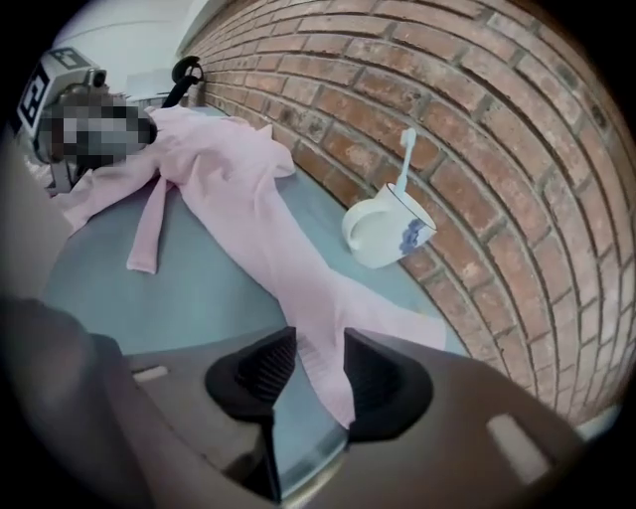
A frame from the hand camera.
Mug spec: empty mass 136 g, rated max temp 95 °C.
<question>How far away does pixel 290,185 sit from the point where this was shot? Roughly is fine. Write numbers in words.</question>
<answer>Twenty-four centimetres</answer>
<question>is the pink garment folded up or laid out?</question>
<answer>It's laid out loosely across the table, not folded up.</answer>
<question>Are the camera and the spot at pixel 259,230 more than 30 centimetres apart? Answer yes or no.</question>
<answer>No</answer>
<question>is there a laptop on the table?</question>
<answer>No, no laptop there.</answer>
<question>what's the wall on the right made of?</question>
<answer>It looks like brick with mortar joints.</answer>
<question>What distance separates pixel 223,229 from the camera? Roughly is fine. Write numbers in words.</question>
<answer>Thirteen centimetres</answer>
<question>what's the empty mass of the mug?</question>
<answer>The mug's empty mass is 136 g.</answer>
